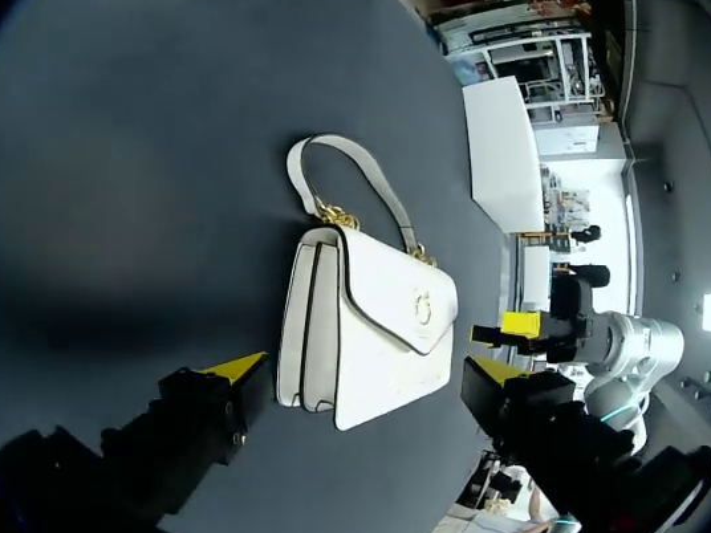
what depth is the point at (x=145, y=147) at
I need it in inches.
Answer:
About 4.8 inches from the camera.
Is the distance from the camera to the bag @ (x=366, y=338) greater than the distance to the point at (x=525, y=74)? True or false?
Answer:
False.
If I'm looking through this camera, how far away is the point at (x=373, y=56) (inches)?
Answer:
11.5 inches from the camera.
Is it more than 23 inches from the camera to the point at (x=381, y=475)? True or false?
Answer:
False.
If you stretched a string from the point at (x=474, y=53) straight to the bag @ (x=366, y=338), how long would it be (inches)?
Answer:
Straight line: 141.6 inches.
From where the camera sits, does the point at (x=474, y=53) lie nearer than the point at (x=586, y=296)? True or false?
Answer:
False.
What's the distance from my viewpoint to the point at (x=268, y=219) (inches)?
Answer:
It's 7.6 inches away.
